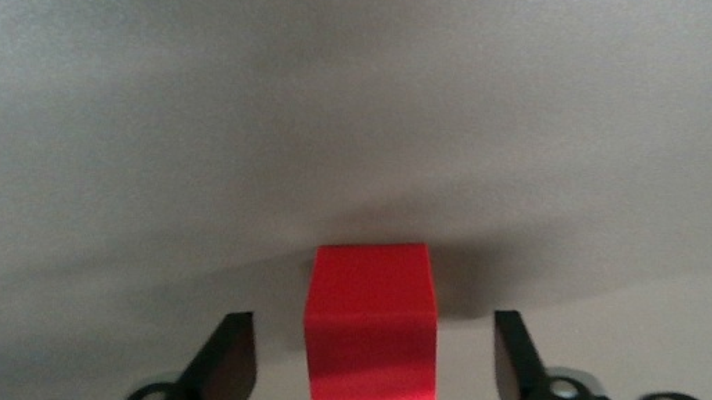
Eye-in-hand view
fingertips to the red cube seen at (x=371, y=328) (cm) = 2.4
